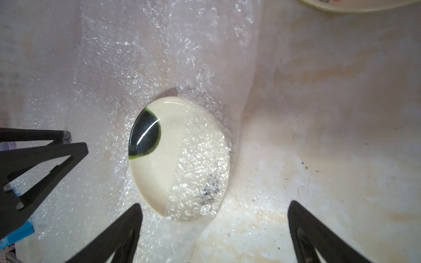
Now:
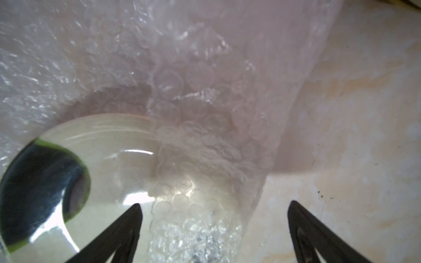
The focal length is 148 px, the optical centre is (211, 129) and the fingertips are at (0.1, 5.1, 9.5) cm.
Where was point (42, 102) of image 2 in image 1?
[148, 95]
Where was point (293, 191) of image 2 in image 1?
[278, 158]
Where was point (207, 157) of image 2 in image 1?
[209, 118]
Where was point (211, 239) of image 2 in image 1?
[214, 176]
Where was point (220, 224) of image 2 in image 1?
[219, 165]
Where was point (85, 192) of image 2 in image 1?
[158, 138]
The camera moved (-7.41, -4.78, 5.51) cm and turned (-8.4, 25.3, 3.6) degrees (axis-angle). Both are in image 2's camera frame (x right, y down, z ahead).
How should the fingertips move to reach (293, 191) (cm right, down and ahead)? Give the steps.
In image 1: (278, 158)
Lens distortion: small
With the camera's turn undone = (278, 158) rotated by (8.4, -25.3, -3.6) degrees = (209, 132)
Parallax in x = 209 - 293 = -84 px
Pixels from centre = 209 - 211 = -2 px
Depth = (focal length · move right - pixels from centre · move ahead) / parallax = (148 · (-7.41) - (-2) · 5.51) / (-84) = (-1096.68 - (-11.02)) / (-84) = -1085.66 / (-84) = 12.9 cm
Right of the camera ≈ 7.1 cm
Down from the camera ≈ 5.1 cm
Offset = (right, down, depth) - fingertips = (7.1, 5.1, 12.9) - (0.1, 5.1, 9.5) = (7.0, 0.0, 3.4) cm
Is that point where the fingertips would close? no
